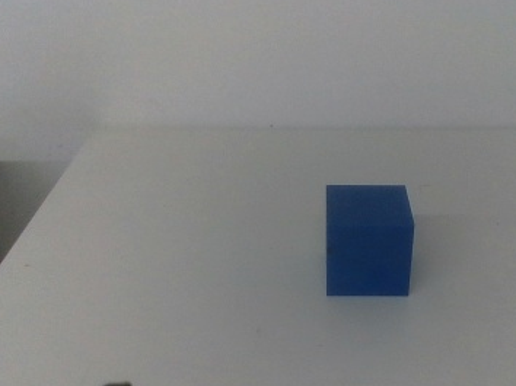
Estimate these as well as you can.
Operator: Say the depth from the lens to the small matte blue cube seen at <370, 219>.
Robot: roughly 37.3 cm
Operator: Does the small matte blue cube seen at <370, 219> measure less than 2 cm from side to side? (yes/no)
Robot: no
